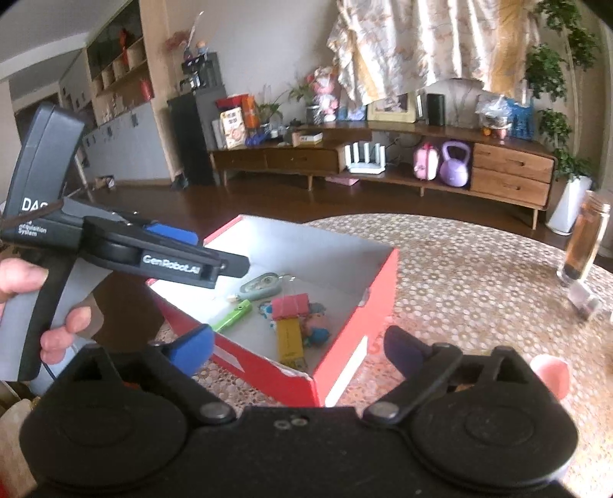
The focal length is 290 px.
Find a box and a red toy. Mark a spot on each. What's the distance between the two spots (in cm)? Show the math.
Box: pixel (348, 274), depth ≈ 41.9 cm
Red toy: pixel (288, 307), depth ≈ 38.2 cm
Difference in the image plane ≈ 9.7 cm
Depth difference = 41.9 - 38.2 = 3.7 cm
Total distance = √(difference in the image plane² + depth difference²) = √(9.7² + 3.7²) = 10.4 cm
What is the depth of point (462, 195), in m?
1.693
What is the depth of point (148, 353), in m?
0.080
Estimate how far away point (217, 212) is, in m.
2.028
